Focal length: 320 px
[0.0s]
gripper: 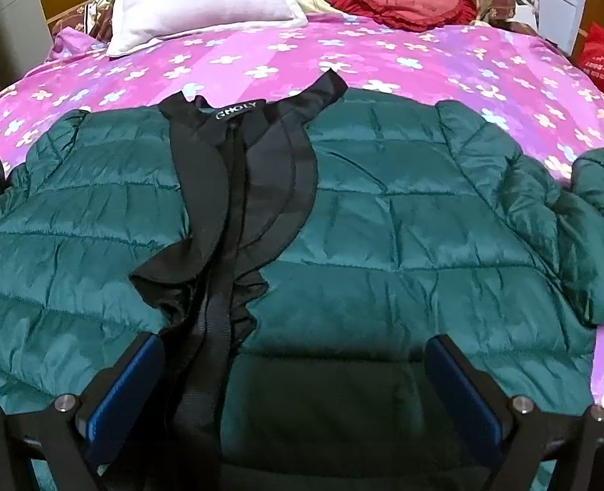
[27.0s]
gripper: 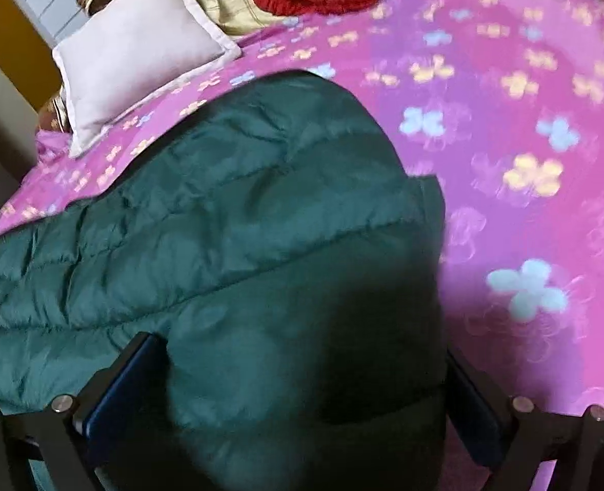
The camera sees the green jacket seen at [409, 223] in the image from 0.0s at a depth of 17.0 cm.
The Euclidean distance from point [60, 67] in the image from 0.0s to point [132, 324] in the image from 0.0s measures 76.3 cm.
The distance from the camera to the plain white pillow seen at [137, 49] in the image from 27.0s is 48.2 cm.
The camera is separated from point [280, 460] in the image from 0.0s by 9.7 cm.
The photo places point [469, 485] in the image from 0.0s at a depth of 8.5 cm.
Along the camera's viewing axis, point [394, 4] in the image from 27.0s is 44.7 cm out.
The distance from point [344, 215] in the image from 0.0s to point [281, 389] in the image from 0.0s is 10.0 cm.
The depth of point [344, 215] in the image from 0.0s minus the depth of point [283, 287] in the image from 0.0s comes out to 3.0 cm.
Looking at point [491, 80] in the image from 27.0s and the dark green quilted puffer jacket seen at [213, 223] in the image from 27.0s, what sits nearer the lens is the dark green quilted puffer jacket seen at [213, 223] in the image from 27.0s.
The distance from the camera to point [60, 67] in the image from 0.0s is 48.9 cm.
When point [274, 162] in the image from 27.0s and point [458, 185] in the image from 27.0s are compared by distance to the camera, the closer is point [274, 162] in the image from 27.0s.
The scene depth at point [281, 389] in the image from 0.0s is 11.5 cm.
